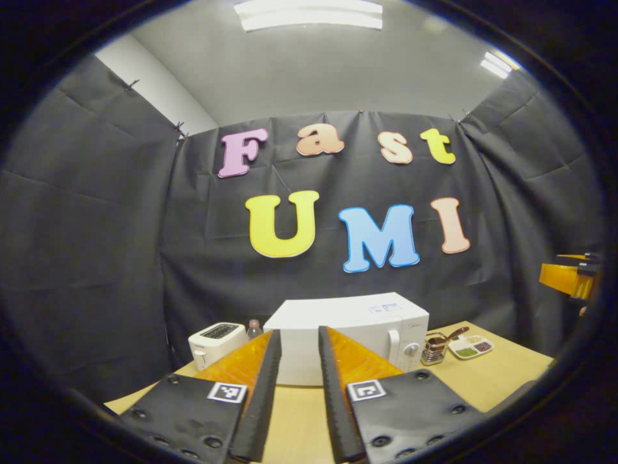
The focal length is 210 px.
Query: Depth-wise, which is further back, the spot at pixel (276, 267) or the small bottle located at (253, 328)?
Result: Looks like the spot at pixel (276, 267).
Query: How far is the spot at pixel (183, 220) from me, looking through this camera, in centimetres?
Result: Roughly 94.0 cm.
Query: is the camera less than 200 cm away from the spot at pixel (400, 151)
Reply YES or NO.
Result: YES
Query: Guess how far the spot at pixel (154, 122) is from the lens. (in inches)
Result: Roughly 33.5 in.
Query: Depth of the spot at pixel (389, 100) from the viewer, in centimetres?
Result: 189.8 cm from the camera.
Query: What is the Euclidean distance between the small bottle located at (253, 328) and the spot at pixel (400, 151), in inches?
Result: 47.5 in
